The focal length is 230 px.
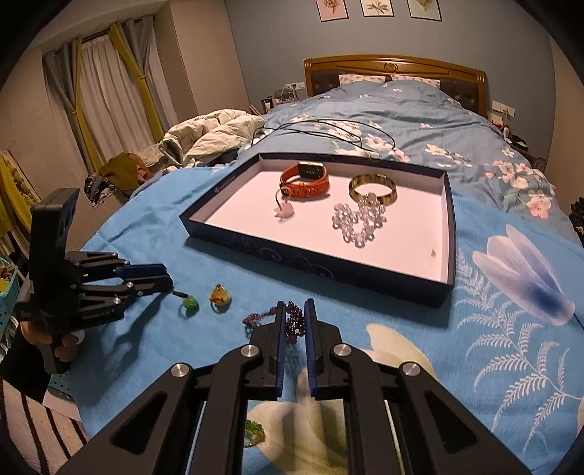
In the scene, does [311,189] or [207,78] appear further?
[207,78]

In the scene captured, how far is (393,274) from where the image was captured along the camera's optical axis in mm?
148

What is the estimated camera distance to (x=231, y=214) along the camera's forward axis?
29.0 cm

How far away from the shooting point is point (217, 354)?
157mm

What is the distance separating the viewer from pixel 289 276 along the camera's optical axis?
0.202 metres

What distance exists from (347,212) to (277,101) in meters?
2.516

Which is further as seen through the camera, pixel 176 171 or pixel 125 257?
pixel 176 171

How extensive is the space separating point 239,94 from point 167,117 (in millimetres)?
966

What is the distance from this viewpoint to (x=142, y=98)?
1647 mm

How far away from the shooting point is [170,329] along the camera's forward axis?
0.584ft

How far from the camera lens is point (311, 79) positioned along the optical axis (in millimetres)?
1845

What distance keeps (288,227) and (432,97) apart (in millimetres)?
1768

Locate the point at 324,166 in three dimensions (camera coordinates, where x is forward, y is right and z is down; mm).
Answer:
(291, 42, -120)

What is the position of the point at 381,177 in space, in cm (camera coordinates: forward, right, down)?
(27.4, 11.9, -10.2)

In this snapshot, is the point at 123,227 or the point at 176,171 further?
the point at 176,171

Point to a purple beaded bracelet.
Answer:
[296, 322]

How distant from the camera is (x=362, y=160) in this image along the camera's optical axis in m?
0.283

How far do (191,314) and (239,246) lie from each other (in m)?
0.085
